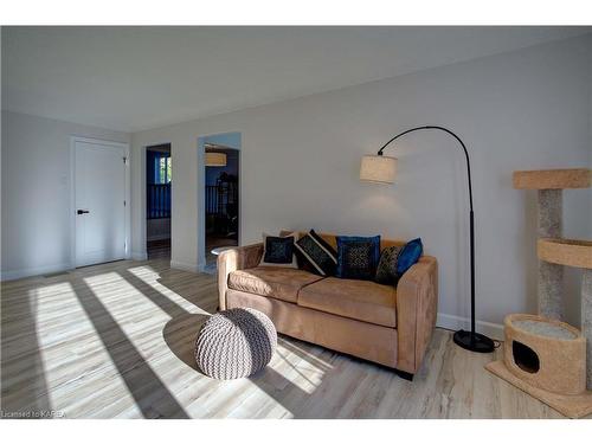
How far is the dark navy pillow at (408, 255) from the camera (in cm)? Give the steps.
Edge pixels: (419, 237), (398, 277)
Real span ~ 36.6 cm
Span in pixels = sqrt((419 - 398)**2 + (277 - 237)**2) = 45 px
Focal length ~ 300 px
Distance from the camera = focal length * real span / span in pixels = 300 * 36.6 / 45 = 244.0 cm
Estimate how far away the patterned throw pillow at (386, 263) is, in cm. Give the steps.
Edge pixels: (390, 246), (386, 285)
Real span ~ 33.1 cm
Span in pixels = sqrt((390 - 386)**2 + (285 - 246)**2) = 39 px
Distance from the camera = focal length * real span / span in pixels = 300 * 33.1 / 39 = 254.6 cm
